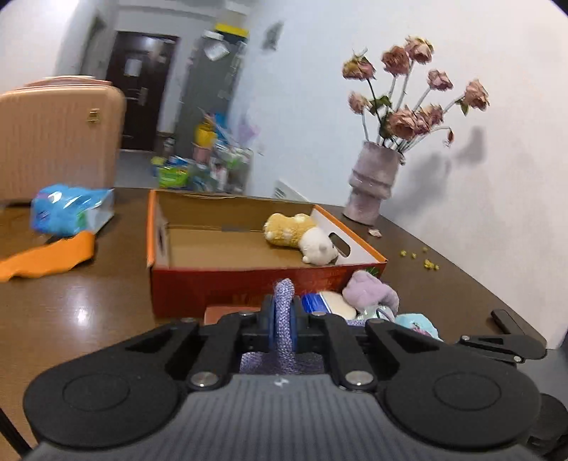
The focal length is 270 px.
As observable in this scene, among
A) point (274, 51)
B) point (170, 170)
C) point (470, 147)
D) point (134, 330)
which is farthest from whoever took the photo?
point (170, 170)

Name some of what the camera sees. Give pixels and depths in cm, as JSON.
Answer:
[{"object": "brown table", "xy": [89, 305], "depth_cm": 23.4}]

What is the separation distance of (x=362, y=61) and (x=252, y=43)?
2574mm

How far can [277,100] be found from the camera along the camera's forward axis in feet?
5.827

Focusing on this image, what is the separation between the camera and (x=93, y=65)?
98.88 inches

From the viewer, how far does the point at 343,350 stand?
0.073m

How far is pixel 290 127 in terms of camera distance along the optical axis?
1617mm

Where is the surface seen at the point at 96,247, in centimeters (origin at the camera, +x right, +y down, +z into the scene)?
(-28.0, 1.6, 32.8)

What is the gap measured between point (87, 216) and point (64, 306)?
161 millimetres

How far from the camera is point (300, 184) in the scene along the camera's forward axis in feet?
4.918

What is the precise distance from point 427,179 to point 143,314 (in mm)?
878

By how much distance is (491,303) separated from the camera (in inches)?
19.67

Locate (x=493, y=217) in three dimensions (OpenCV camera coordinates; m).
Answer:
(0.602, -0.055, 0.581)

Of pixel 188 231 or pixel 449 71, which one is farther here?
pixel 449 71

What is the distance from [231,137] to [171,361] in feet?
9.068

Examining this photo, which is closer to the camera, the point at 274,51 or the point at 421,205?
the point at 421,205

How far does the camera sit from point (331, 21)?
1189 millimetres

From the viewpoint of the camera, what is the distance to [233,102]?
2.651 m
